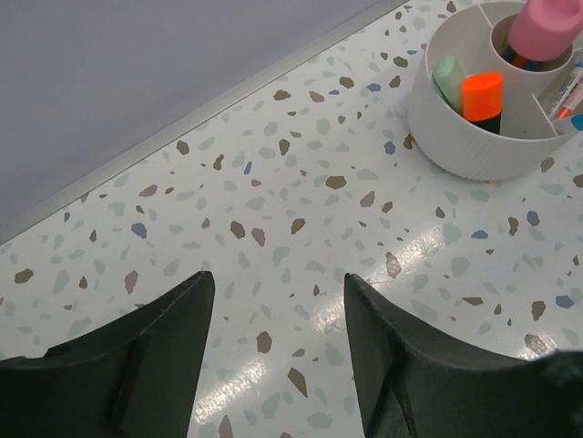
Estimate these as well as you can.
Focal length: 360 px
The orange-and-black highlighter seen at (480, 88) narrower than 0.4 inches?
=> No.
Relative position in the image: is the pale green pen seen at (448, 77) right or left of the pink pen seen at (547, 26)?
=> Left.
Considering only horizontal position, should the orange-and-black highlighter seen at (480, 88) be moved right or left to be centred in the frame?
=> Left.
